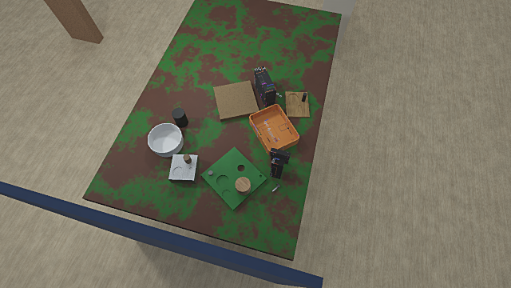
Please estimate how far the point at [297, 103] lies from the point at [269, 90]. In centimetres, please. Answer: 15.3
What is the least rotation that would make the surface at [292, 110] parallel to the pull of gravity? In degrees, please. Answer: 90
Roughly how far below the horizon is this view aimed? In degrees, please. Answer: 63
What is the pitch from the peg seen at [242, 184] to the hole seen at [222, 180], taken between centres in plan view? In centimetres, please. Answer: 8.2
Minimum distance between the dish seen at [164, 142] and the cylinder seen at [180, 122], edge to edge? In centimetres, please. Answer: 1.7
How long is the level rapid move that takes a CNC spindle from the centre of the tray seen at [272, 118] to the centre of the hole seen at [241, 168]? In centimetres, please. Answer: 20.8
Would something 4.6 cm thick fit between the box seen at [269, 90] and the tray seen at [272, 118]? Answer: No
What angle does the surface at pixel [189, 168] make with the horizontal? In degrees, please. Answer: 0
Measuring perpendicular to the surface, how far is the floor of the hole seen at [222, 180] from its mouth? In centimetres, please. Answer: 0.8
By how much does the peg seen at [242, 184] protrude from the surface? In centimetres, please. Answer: 4.9
